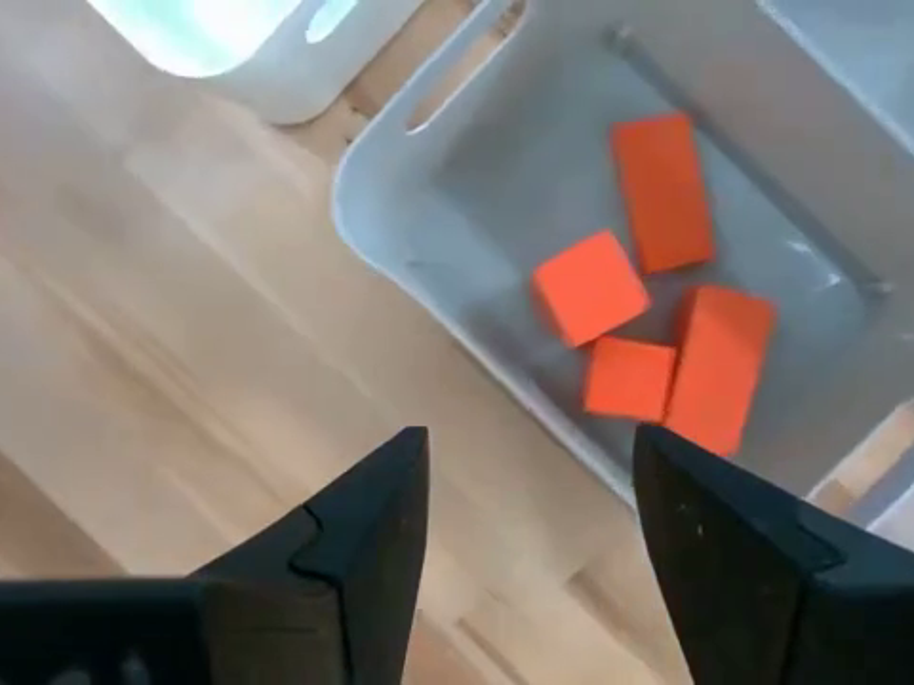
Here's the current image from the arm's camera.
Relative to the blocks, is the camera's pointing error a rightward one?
no
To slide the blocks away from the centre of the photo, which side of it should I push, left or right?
left
